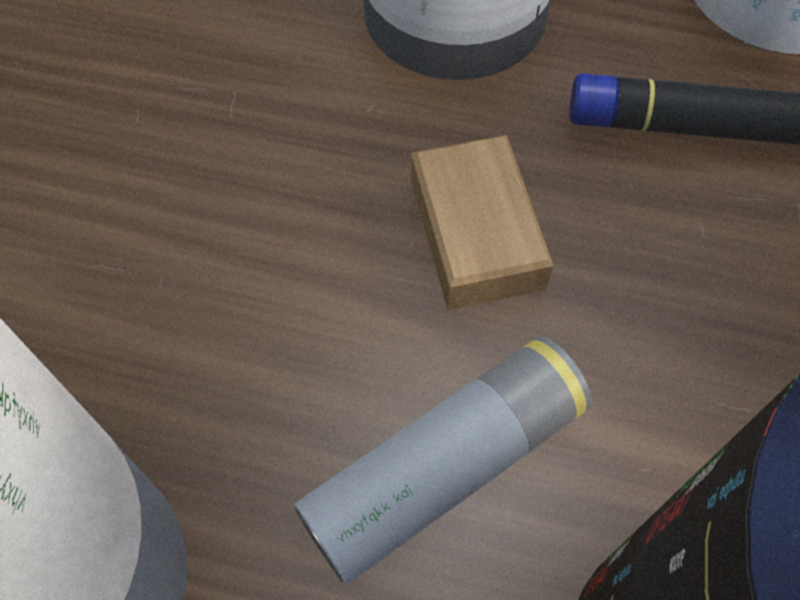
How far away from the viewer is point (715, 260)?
23.7 centimetres

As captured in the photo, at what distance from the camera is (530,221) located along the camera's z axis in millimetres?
225

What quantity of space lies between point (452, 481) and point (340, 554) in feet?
0.09

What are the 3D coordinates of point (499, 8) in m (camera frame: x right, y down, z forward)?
(0.027, -0.081, 0.243)

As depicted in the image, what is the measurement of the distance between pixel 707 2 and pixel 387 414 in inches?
6.33

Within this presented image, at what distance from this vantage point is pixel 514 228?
0.22 m

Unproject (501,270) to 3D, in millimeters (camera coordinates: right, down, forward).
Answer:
(25, -7, 218)

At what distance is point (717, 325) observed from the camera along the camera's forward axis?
0.749ft

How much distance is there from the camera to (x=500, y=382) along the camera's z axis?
20.0 centimetres

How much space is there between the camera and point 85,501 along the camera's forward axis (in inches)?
5.35

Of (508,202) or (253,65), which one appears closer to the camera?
(508,202)

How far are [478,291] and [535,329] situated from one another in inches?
0.74

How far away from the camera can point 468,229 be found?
0.22m

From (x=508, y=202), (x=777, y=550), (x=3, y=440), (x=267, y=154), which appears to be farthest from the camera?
(x=267, y=154)

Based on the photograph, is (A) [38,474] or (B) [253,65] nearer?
(A) [38,474]

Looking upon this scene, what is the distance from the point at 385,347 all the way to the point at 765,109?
0.12m

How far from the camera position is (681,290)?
0.23m

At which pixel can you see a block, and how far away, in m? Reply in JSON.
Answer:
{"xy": [479, 222], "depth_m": 0.225}
